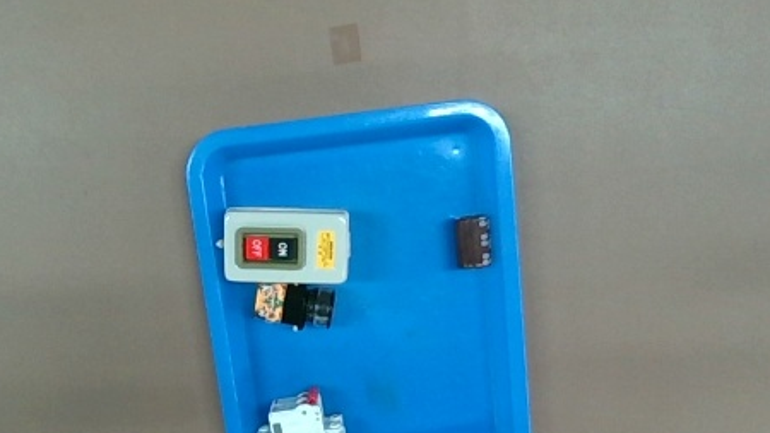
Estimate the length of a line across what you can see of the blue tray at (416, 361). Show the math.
Real span ≈ 26.2 cm
Edge pixels: (209, 324), (519, 287)
Span in pixels = √((519 − 209)² + (324 − 287)²) = 312 px
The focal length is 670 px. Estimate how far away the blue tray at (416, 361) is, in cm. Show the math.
Depth = focal length × real span / span in pixels = 670 × 26.2 / 312 = 56.3 cm
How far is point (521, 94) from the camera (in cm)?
55.3
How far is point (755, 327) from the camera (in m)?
0.590
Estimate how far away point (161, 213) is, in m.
0.575
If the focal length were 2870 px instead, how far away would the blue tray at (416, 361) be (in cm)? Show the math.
Depth = focal length × real span / span in pixels = 2870 × 26.2 / 312 = 241.0 cm
